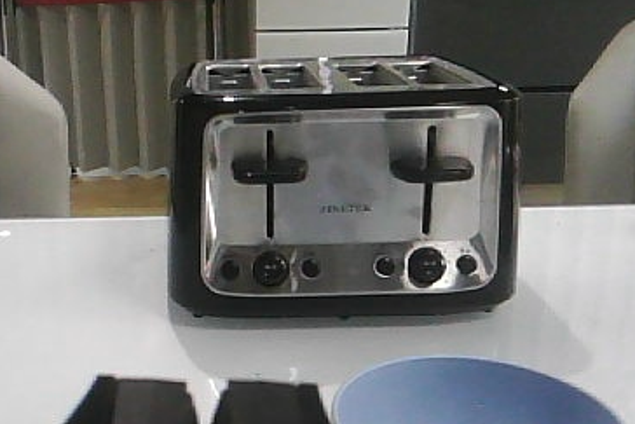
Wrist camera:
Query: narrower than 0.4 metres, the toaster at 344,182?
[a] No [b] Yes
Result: b
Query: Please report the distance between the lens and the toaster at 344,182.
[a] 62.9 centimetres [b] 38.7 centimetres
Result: a
